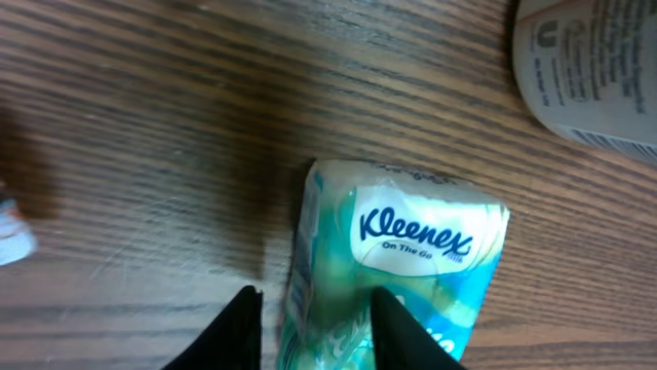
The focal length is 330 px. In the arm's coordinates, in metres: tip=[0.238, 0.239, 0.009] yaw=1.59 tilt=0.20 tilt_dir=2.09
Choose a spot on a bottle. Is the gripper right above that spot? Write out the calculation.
Bottle: at (585, 40)
Spot straight below the gripper: (324, 305)
Offset right in the image ≈ 0.052 m
Offset up in the image ≈ 0.070 m
Image right, in the arm's axes = (cos(yaw), sin(yaw)) = (cos(1.59), sin(1.59)) = (-0.019, 1.000)
Image up, in the arm's axes = (-sin(yaw), cos(yaw)) = (-1.000, -0.019)
Move = offset right × image right + offset up × image up = 0.052 × (-0.019, 1.000) + 0.070 × (-1.000, -0.019) = (-0.071, 0.051) m
Goal = tip + move = (0.238, 0.239) + (-0.071, 0.051) = (0.167, 0.290) m
Distance to move = √((-0.071)² + 0.051²) = 0.087 m
Lined up (within 0.02 m)? 0.087 ≥ 0.02, so no
